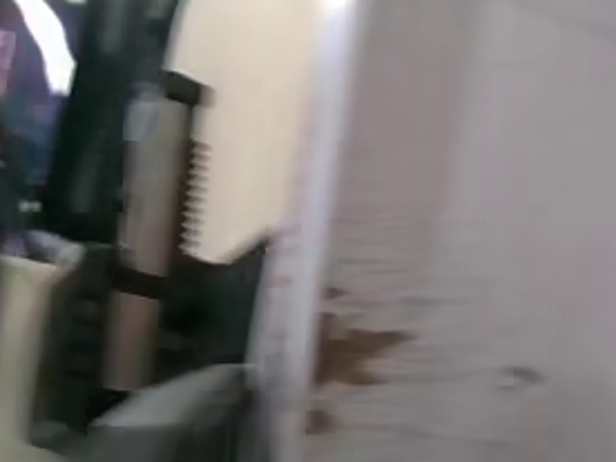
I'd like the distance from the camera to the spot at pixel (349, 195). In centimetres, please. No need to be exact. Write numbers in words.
Ten centimetres.
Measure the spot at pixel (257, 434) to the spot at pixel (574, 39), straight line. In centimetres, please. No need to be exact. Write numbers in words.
Six centimetres.
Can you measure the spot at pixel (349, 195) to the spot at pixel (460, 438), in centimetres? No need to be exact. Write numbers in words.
Three centimetres.
